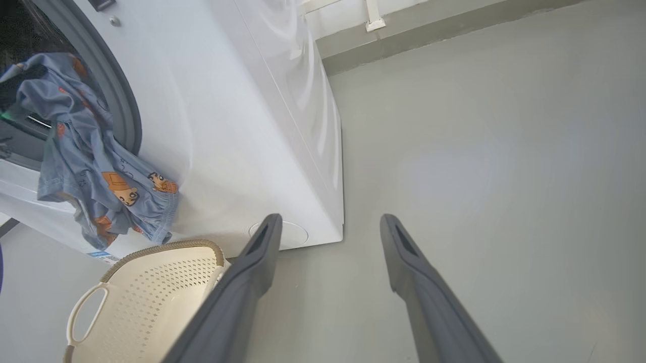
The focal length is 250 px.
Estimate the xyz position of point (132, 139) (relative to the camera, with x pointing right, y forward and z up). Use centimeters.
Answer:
(-24.3, 31.0, 5.4)

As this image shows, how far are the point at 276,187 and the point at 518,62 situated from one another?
28.21 inches

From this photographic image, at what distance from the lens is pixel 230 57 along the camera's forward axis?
0.22m

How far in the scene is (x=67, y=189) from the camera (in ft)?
0.96

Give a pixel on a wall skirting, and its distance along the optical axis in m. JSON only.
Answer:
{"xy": [428, 30], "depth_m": 0.799}

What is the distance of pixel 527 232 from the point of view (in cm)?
38.4

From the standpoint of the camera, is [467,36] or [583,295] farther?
[467,36]

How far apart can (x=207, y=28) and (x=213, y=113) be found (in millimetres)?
85

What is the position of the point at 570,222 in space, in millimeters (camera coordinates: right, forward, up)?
(385, 368, -63)

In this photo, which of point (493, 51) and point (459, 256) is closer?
point (459, 256)

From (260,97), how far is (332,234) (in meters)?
0.29

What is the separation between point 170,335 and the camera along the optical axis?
1.591 ft

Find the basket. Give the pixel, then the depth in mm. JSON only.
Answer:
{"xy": [151, 293], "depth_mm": 508}

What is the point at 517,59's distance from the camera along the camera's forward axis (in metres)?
0.64

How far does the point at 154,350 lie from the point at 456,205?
64.8 cm

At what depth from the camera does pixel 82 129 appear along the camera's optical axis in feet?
0.98

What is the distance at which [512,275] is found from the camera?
356 mm

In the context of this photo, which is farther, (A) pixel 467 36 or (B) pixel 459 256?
(A) pixel 467 36

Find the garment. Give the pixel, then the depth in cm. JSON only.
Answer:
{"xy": [85, 150], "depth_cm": 30.2}

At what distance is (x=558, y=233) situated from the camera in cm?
36.6
